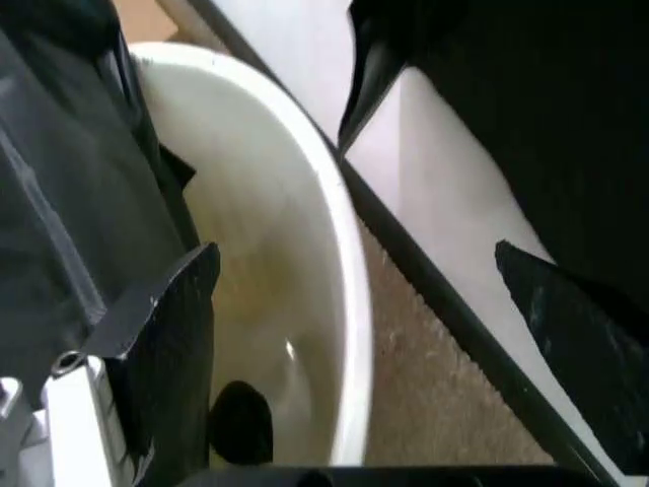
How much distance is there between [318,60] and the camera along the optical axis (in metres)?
0.369

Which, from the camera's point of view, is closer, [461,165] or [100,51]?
[100,51]

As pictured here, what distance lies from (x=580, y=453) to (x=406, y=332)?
0.182 m

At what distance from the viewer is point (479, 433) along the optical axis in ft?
1.169

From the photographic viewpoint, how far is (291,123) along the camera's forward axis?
0.173 m

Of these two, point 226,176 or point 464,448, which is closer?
point 226,176

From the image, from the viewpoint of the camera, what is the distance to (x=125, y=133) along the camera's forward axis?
0.166 metres

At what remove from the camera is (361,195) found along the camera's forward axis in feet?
1.404

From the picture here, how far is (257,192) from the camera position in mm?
224

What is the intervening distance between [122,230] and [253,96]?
0.276ft

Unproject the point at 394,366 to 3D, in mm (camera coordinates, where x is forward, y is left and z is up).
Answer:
(384, -85, -104)

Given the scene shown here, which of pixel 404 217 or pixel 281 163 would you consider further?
pixel 404 217

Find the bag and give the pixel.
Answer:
(61, 202)

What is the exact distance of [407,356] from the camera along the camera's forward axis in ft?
1.269

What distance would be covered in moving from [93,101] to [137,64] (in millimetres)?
39

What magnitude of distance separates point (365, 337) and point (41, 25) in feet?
0.601

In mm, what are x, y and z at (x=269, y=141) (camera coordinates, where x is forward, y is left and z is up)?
(191, 31, 46)

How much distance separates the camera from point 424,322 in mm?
398
